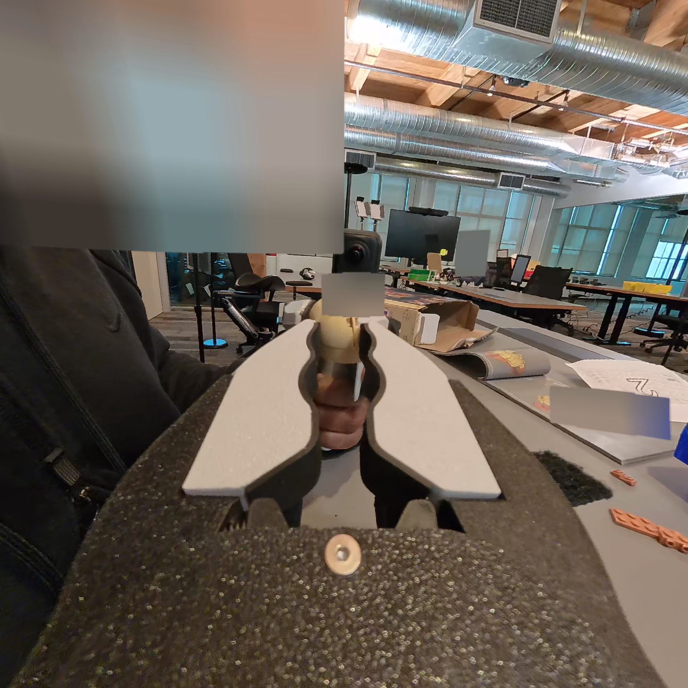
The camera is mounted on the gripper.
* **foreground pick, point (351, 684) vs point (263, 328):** point (351, 684)
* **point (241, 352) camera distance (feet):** 9
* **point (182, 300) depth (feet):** 15
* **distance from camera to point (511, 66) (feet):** 9
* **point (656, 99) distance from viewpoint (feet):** 10
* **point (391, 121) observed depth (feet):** 15
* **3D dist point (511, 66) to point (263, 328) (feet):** 10
